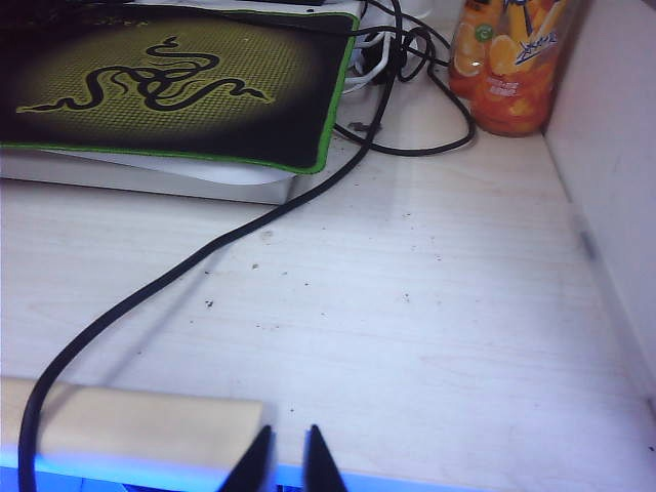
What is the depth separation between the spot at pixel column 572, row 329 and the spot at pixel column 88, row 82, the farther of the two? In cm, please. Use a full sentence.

Measured from the camera, the spot at pixel column 88, row 82 sits behind the spot at pixel column 572, row 329 by 6.2 centimetres.

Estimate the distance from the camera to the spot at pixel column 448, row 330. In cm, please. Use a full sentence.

The distance between the camera and the spot at pixel column 448, row 330 comes out to 26.2 centimetres.

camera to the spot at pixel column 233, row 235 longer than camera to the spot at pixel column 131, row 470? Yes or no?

Yes

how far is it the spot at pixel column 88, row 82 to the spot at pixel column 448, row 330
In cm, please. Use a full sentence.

The actual distance between the spot at pixel column 88, row 82 and the spot at pixel column 448, row 330 is close to 29.3 centimetres.

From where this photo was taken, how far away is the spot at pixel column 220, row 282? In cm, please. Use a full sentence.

In this image, the depth of the spot at pixel column 220, row 282 is roughly 28.4 centimetres.

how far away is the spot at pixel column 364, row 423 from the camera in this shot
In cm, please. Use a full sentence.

The distance from the camera to the spot at pixel column 364, row 423 is 22.2 centimetres.

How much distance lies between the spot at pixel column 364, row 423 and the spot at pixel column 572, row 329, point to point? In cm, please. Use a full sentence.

The vector from the spot at pixel column 364, row 423 to the spot at pixel column 572, row 329 has a length of 13.3 centimetres.

